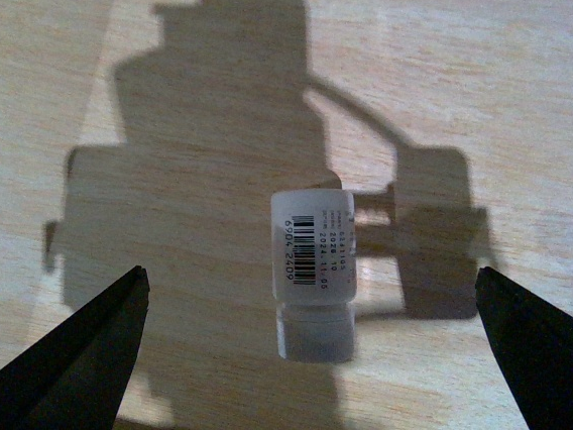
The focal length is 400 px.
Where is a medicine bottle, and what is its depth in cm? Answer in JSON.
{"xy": [315, 275], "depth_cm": 12.9}
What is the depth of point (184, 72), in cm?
17.1
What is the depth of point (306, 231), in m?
0.131
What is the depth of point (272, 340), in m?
0.156
